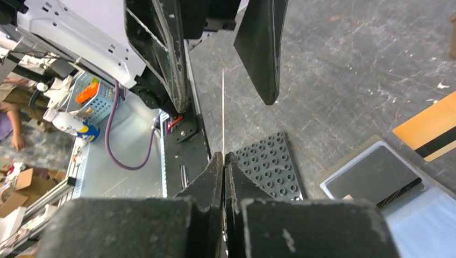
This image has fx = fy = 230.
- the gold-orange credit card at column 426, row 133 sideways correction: right 242 mm
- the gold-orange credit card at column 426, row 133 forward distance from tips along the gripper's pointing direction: 91 mm
